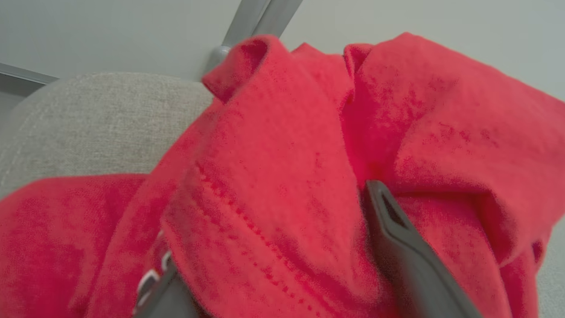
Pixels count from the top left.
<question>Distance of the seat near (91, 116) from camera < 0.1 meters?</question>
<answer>no</answer>
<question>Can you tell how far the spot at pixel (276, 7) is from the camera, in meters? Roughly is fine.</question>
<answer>Approximately 0.44 meters.</answer>
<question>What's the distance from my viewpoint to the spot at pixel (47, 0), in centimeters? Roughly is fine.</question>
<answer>That's 38 centimeters.</answer>
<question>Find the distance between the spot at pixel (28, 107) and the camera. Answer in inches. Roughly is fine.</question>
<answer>I'd say 7 inches.</answer>
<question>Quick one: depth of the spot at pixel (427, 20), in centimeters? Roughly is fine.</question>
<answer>Around 48 centimeters.</answer>
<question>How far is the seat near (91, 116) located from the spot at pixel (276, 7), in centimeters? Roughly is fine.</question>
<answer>Close to 35 centimeters.</answer>
